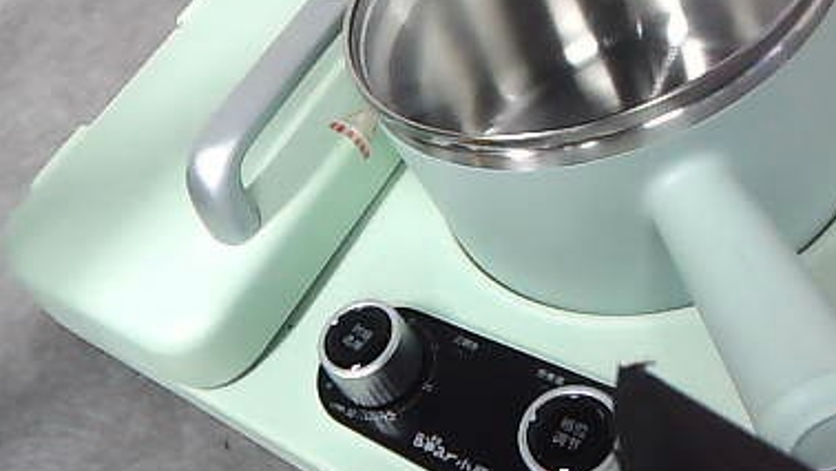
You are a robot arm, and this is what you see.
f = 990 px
<question>Along the approach direction, how far is the pot near x=631, y=127 past the fingertips?
A. 0.084 metres
B. 0.149 metres</question>
<answer>B</answer>
<question>If the gripper were to line up with the pot near x=631, y=127, would it shift left or right?
A. left
B. right</question>
<answer>B</answer>
